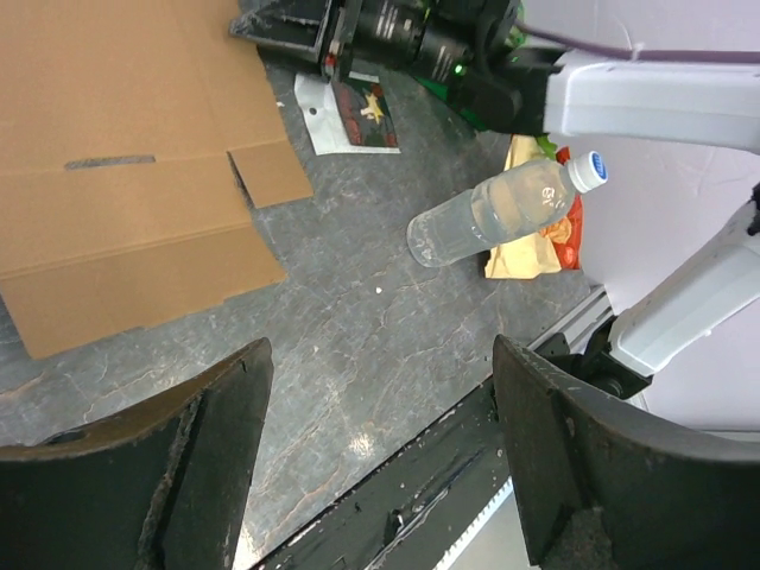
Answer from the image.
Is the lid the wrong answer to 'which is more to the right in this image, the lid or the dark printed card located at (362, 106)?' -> No.
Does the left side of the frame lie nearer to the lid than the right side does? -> No.
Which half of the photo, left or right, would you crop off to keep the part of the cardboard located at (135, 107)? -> Right.
